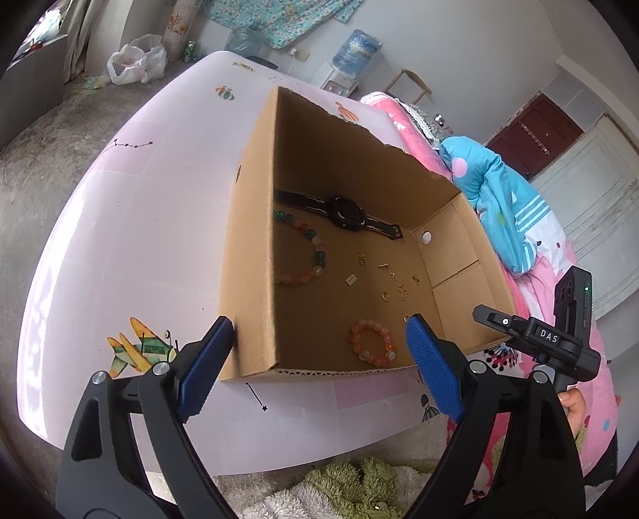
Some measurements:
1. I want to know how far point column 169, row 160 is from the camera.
Roughly 204 mm.
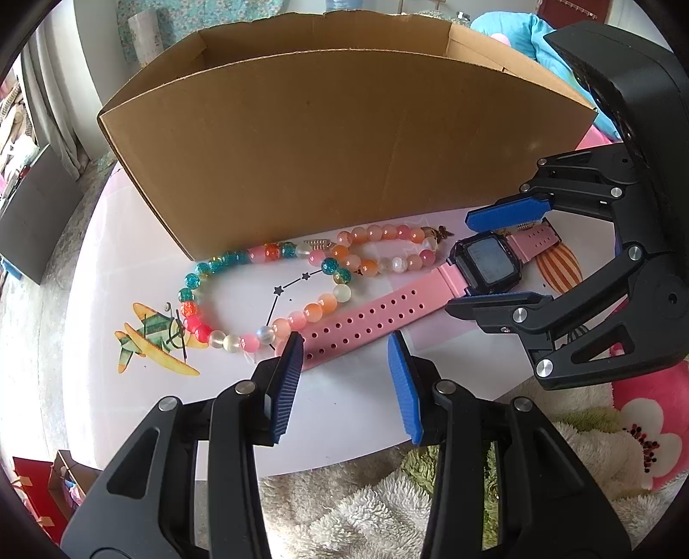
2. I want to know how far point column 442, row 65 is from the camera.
Roughly 79 mm.
